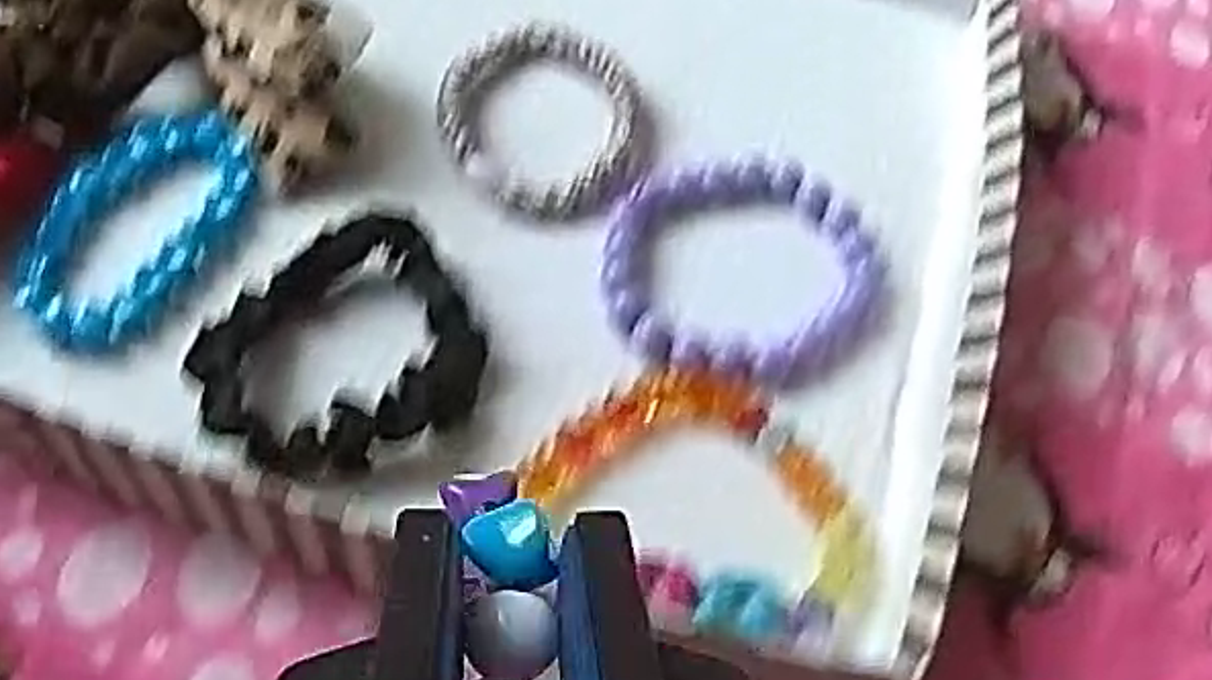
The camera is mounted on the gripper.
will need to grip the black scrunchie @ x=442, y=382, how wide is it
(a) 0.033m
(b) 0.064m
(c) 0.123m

(b)

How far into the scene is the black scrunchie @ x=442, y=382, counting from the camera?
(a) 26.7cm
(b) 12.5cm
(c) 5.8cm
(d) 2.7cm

(a)

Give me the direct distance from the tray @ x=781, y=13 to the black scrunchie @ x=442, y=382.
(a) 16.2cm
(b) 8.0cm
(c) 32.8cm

(a)

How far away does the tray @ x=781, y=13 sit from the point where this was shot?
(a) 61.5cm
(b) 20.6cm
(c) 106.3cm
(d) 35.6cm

(d)

